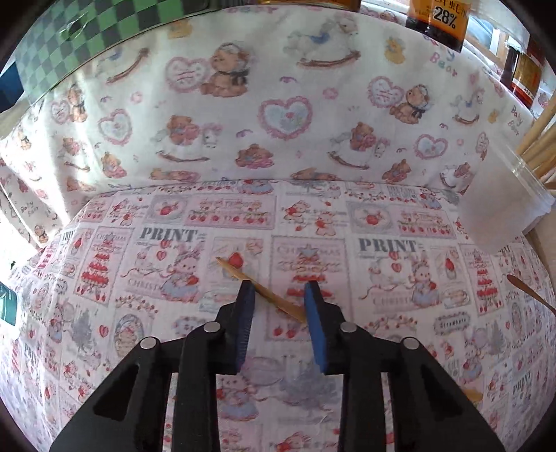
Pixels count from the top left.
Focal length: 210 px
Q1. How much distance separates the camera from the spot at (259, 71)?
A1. Roughly 102 mm

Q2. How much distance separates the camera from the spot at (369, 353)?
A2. Roughly 60 mm

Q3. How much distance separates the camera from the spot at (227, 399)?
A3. Roughly 91 mm

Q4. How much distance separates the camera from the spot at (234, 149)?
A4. Roughly 148 mm

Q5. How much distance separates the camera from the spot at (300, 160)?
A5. Roughly 161 mm

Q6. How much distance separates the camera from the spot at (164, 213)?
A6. Roughly 167 mm

